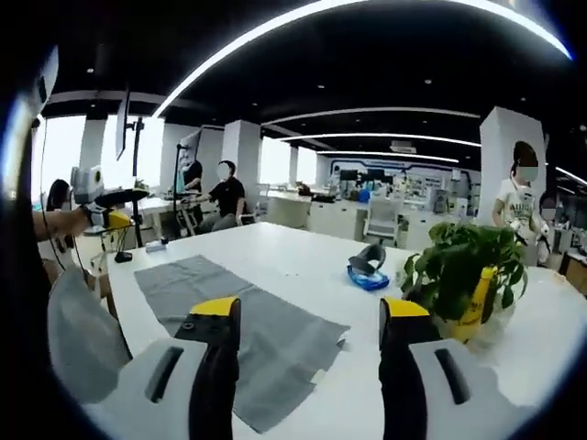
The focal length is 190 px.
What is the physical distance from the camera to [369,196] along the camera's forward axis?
359.6cm

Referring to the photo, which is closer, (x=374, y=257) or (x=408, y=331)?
(x=408, y=331)

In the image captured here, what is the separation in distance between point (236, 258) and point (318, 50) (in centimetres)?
267.4

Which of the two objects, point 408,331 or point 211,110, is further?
point 211,110

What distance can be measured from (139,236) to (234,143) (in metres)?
4.092

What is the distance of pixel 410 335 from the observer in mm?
62

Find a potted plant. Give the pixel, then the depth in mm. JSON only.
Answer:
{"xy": [459, 275], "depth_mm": 305}

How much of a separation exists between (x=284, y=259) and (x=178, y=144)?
6.302 ft

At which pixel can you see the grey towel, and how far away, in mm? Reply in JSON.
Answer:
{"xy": [266, 332], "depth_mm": 390}

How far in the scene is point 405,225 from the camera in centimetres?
257.4

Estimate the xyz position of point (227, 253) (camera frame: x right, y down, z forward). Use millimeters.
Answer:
(-357, 189, 845)

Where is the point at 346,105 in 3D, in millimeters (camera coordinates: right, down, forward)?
(867, -2225, 3524)

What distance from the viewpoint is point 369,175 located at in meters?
5.732

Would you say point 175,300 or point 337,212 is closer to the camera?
point 175,300

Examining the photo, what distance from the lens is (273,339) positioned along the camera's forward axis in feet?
1.208

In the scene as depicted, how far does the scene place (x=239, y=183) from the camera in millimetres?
2539

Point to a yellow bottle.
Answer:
(475, 307)

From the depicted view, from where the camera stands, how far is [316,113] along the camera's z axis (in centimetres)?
403.2

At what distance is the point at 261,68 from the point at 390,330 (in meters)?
3.348

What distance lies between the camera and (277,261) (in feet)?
2.661
